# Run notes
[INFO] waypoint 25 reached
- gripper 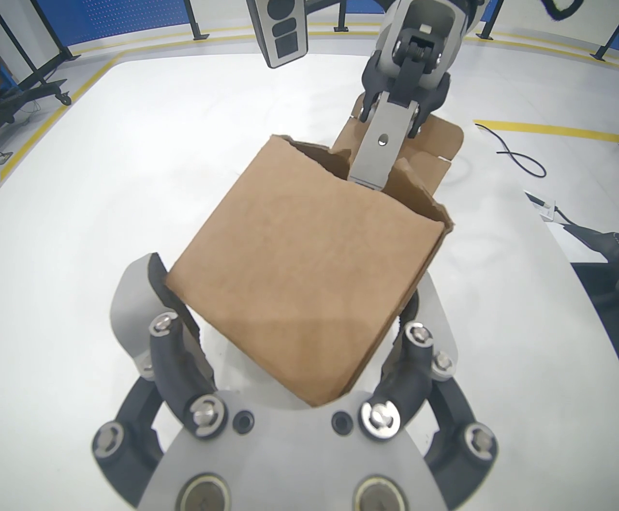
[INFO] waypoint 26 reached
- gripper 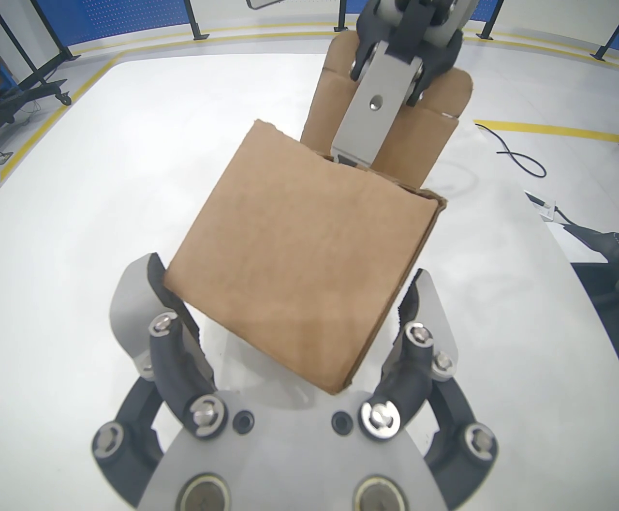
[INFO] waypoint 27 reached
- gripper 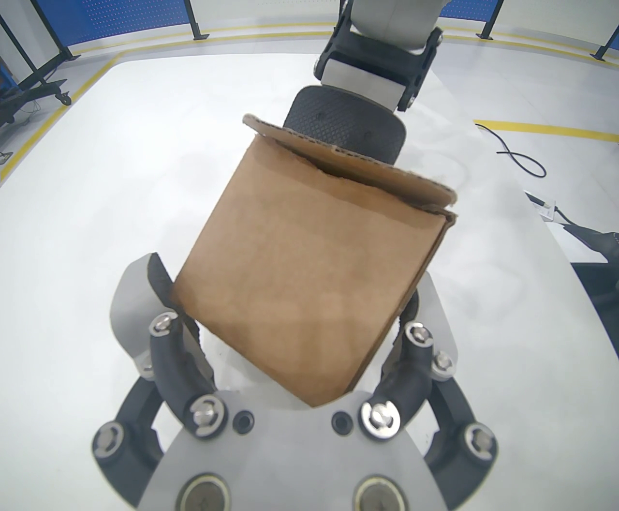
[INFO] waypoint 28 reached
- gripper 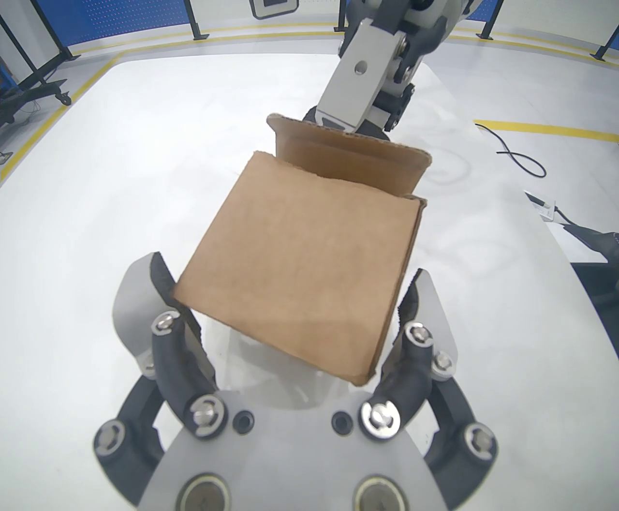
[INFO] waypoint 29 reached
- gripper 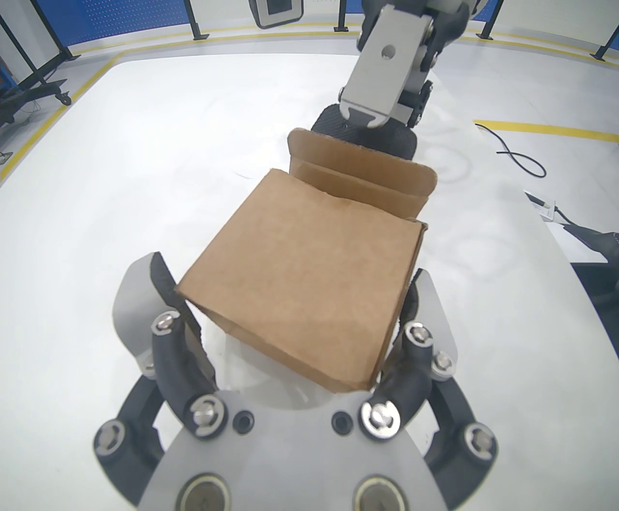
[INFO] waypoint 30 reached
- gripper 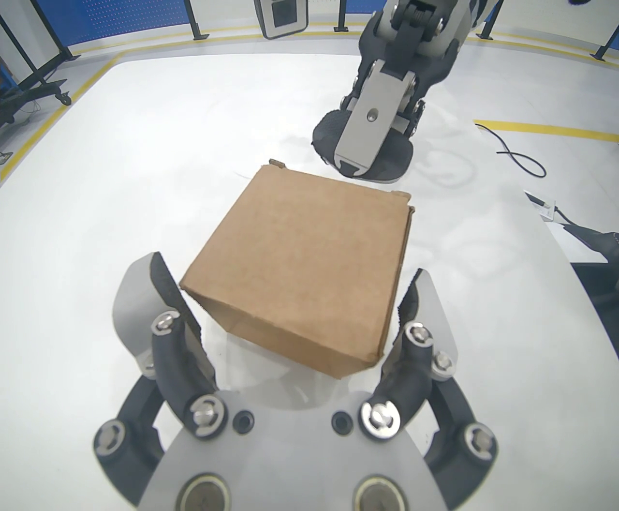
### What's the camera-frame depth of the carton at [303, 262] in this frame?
about 9.5 centimetres

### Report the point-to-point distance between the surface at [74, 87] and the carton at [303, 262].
about 302.1 centimetres

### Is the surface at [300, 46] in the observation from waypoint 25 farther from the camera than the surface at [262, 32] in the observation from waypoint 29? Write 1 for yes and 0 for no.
0

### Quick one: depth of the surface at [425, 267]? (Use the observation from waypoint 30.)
about 18.8 centimetres

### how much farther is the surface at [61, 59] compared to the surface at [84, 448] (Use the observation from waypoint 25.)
about 203.0 centimetres

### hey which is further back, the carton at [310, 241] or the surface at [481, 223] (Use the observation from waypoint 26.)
the surface at [481, 223]

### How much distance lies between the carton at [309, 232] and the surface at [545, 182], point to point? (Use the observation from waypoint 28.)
about 160.5 centimetres

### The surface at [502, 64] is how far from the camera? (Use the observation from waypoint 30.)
about 175.9 centimetres

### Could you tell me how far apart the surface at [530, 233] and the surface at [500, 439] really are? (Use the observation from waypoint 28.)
about 18.5 centimetres

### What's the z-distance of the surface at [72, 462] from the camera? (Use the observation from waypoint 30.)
about 11.7 centimetres

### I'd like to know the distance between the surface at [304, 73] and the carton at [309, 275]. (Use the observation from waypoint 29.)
about 41.1 centimetres

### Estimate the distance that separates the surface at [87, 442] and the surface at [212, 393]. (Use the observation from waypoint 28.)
about 13.4 centimetres

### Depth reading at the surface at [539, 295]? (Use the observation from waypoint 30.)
about 17.4 centimetres

